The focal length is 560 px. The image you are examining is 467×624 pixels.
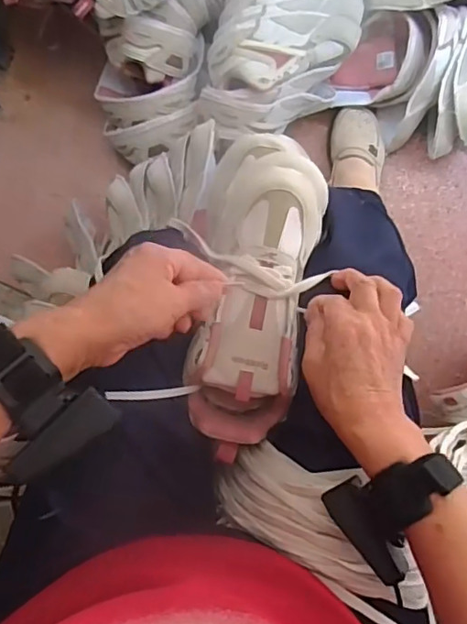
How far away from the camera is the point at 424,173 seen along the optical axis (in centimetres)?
92.1

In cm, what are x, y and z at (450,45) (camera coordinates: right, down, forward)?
(33.3, -40.9, 84.5)

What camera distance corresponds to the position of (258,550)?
436 millimetres

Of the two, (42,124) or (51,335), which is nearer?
(51,335)

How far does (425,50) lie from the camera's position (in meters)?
0.853

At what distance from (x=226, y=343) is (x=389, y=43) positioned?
723 mm

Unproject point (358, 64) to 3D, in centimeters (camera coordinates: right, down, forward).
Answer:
(20.9, -41.4, 93.0)

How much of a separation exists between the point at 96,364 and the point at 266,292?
153 mm

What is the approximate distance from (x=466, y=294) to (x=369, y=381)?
1.920 ft

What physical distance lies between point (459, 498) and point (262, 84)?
615 millimetres

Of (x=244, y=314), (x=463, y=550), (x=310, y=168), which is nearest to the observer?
(x=463, y=550)

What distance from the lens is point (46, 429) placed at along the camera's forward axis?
34.7 cm

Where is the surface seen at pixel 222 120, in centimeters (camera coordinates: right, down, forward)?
(-1.5, -27.1, 79.3)

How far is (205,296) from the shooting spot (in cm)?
41.3

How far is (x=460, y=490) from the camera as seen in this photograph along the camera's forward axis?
347 millimetres

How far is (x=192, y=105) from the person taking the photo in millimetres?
850

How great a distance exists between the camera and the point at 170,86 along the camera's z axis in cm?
84.2

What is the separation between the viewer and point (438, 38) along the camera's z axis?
843 millimetres

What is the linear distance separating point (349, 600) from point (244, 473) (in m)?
0.126

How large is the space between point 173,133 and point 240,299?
485mm

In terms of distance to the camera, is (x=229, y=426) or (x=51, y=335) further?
(x=229, y=426)

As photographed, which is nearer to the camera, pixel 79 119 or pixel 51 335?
pixel 51 335

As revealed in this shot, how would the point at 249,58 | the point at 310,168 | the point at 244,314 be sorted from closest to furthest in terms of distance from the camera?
the point at 244,314, the point at 310,168, the point at 249,58
